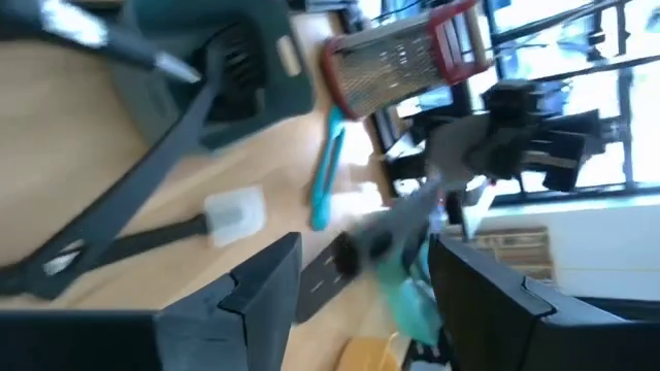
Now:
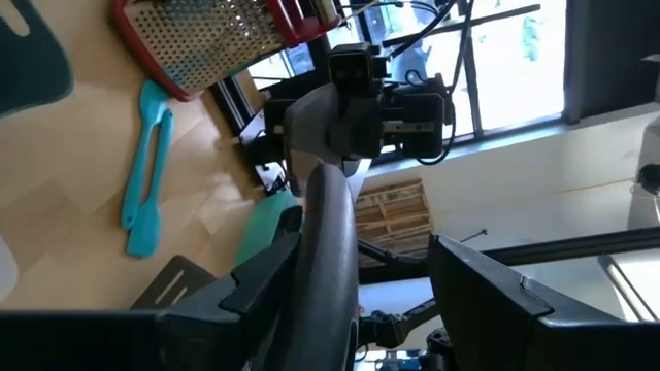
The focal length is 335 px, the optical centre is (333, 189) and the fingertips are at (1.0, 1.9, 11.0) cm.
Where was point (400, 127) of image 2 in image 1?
[542, 159]
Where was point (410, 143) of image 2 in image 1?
[550, 174]
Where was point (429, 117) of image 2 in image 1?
[574, 155]
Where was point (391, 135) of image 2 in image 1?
[531, 164]
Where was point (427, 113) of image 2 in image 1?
[572, 150]
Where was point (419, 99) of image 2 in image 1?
[566, 136]
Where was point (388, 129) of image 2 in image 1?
[528, 159]
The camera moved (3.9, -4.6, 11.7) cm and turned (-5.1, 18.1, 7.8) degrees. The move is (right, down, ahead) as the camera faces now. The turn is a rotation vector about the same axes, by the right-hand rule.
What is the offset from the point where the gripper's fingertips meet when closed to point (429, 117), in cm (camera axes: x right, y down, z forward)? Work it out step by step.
In image 1: (574, 155)
Lens distortion: small
Without the rotation = (574, 155) rotated by (5.1, -18.1, -7.8) degrees = (435, 110)
Disparity in y = 110 - 117 = -7 px, too small to triangulate
Depth by eye ≈ 33.6 cm
Right of the camera = (x - centre x) × depth / focal length = (429 - 333) × 33.6 / 335 = 9.6 cm
Down from the camera = (y - centre y) × depth / focal length = (117 - 189) × 33.6 / 335 = -7.2 cm
Offset = (right, down, depth) - fingertips = (9.6, -7.2, 33.6) - (1.0, 1.9, 11.0) = (8.6, -9.1, 22.6) cm
Between the fingers? no
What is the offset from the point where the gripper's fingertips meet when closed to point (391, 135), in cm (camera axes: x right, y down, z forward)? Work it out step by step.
In image 1: (531, 164)
Lens distortion: small, but there's too little parallax to triangulate reliably
Depth by eye ≈ 35.5 cm
Right of the camera = (x - centre x) × depth / focal length = (391 - 333) × 35.5 / 335 = 6.1 cm
Down from the camera = (y - centre y) × depth / focal length = (135 - 189) × 35.5 / 335 = -5.7 cm
Offset = (right, down, depth) - fingertips = (6.1, -5.7, 35.5) - (1.0, 1.9, 11.0) = (5.1, -7.6, 24.5) cm
Between the fingers? no
